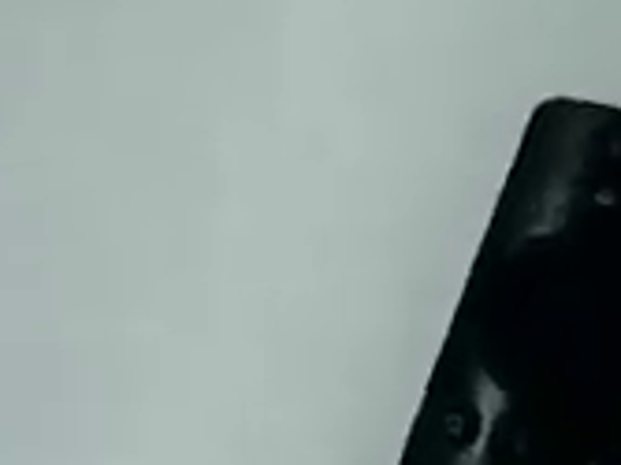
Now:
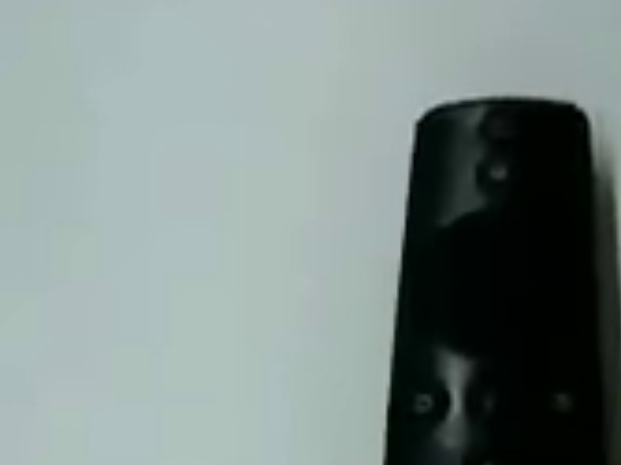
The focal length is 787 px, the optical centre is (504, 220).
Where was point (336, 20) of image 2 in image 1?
out of view
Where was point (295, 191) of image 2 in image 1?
out of view
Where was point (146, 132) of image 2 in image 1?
out of view
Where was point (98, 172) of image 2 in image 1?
out of view
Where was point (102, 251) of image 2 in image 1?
out of view
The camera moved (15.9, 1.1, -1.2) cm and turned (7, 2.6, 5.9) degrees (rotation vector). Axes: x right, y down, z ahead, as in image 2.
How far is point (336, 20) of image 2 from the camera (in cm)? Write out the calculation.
Same point in image 1: out of view, so can't triangulate
Depth by eye ≈ 20.0 cm
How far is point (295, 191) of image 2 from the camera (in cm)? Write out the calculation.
Same point in image 1: out of view, so can't triangulate
Depth by eye ≈ 17.1 cm
